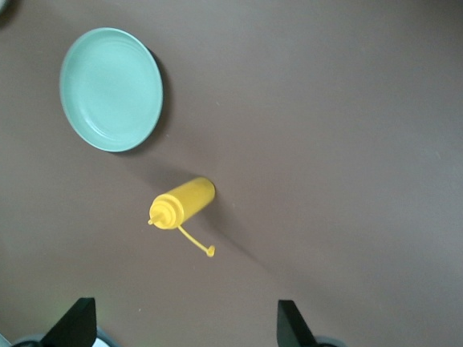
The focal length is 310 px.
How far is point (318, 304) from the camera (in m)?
0.513
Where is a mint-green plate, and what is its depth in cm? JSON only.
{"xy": [110, 80], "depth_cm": 53.4}
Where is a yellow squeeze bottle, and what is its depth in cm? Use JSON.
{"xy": [176, 206], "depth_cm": 40.1}
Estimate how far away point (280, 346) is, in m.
0.141
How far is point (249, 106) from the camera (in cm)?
47.4
